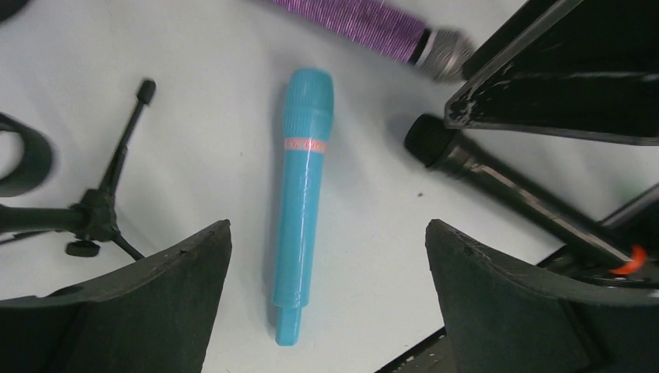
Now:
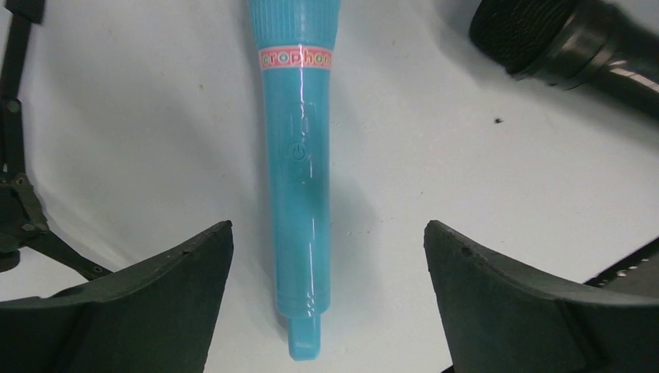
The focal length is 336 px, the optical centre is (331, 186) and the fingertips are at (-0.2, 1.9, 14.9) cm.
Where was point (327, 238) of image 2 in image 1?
[312, 254]
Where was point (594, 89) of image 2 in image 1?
[468, 180]
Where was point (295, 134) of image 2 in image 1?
[301, 188]
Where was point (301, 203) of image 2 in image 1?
[300, 227]
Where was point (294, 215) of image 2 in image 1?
[295, 234]
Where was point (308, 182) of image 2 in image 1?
[306, 216]
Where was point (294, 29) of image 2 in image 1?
[308, 129]
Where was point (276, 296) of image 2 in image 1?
[273, 293]
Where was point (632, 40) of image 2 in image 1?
[483, 157]
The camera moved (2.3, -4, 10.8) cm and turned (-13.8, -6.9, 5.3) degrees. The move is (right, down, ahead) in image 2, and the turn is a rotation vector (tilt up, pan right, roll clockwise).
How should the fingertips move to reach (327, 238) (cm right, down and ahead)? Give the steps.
Same point in image 1: (312, 254)
Lens distortion: small
With the camera's turn undone = (312, 254) rotated by (13.8, 6.9, -5.3) degrees = (355, 172)
Shift in y = 172 - 238 = -66 px
Pixels from centre = 172 - 186 = -14 px
Depth = (focal length * move down - pixels from centre * move ahead) / shift = (336 * (-4) - (-14) * 10.8) / (-66) = (-1344 - (-151.2)) / (-66) = -1192.8 / (-66) = 18.1 cm
Right of the camera = (x - centre x) * depth / focal length = (327 - 331) * 18.1 / 336 = -0.2 cm
Down from the camera = (y - centre y) * depth / focal length = (238 - 186) * 18.1 / 336 = 2.8 cm
Offset = (right, down, depth) - fingertips = (-0.2, 2.8, 18.1) - (-0.2, 1.9, 14.9) = (0.0, 0.9, 3.2) cm
Would the fingertips close on that exact spot? no
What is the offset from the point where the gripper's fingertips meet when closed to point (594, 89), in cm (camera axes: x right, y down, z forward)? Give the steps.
Same point in image 1: (468, 180)
Lens distortion: small
With the camera's turn undone = (468, 180) rotated by (13.8, 6.9, -5.3) degrees = (520, 78)
Shift in x = 520 - 594 = -74 px
Pixels from centre = 520 - 331 = 189 px
Depth = (focal length * move right - pixels from centre * move ahead) / shift = (336 * 2.3 - 189 * 10.8) / (-74) = (772.8 - 2041.2) / (-74) = -1268.4 / (-74) = 17.1 cm
Right of the camera = (x - centre x) * depth / focal length = (594 - 331) * 17.1 / 336 = 13.4 cm
Down from the camera = (y - centre y) * depth / focal length = (89 - 186) * 17.1 / 336 = -4.9 cm
Offset = (right, down, depth) - fingertips = (13.4, -4.9, 17.1) - (-0.2, 1.9, 14.9) = (13.6, -6.8, 2.2) cm
Would the fingertips close on that exact spot? no
